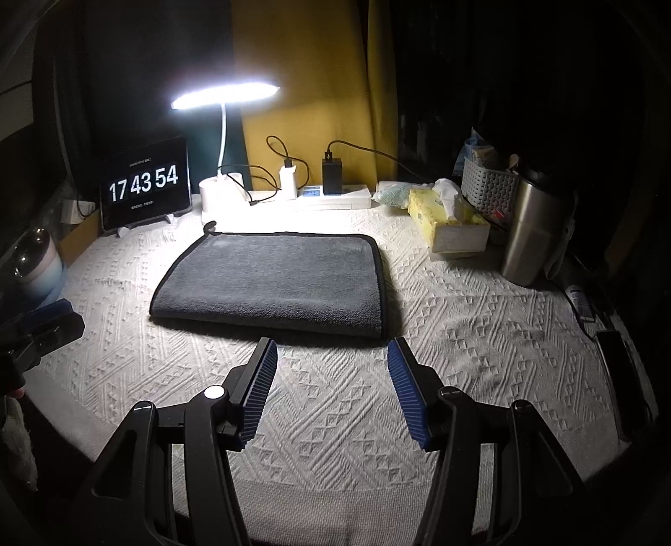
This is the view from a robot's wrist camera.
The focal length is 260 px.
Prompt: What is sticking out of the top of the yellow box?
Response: A white tissue

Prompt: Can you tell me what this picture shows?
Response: A gripper reaches over a cloth-covered table with a folded grey towel, a lit desk lamp, a clock display, a tissue box and a metal flask.

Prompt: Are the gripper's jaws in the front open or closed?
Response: The gripper is open.

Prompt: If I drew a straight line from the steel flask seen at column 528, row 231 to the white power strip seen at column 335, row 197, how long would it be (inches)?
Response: ~13.9in

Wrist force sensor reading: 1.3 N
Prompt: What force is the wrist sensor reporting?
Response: 1.3 N

